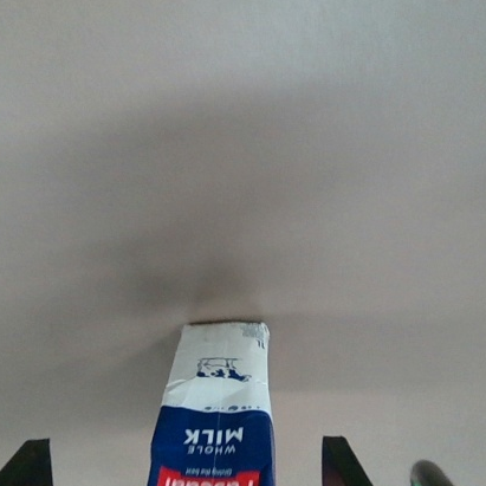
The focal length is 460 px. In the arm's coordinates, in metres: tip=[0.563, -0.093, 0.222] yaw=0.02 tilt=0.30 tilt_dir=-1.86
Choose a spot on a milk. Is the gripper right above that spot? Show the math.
Milk: at (214, 466)
Where the gripper would land: (225, 246)
Error right in the picture ≈ 0.005 m (measured parallel to the ground, though from here the point appears left of the landing spot)
Error up in the picture ≈ -0.062 m
Picture right, in the arm's axes = (cos(yaw), sin(yaw)) = (cos(0.02), sin(0.02)) = (1.000, 0.020)
Picture up, in the arm's axes = (-sin(yaw), cos(yaw)) = (-0.020, 1.000)
Move = error right · picture right + error up · picture up = 0.005 · (1.000, 0.020) + (-0.062) · (-0.020, 1.000) = (0.006, -0.062) m
Goal = tip + move = (0.563, -0.093) + (0.006, -0.062) = (0.569, -0.155) m
Distance to move = √(0.006² + (-0.062)²) = 0.062 m
Lined up (within 0.02 m)? 0.062 ≥ 0.02, so no
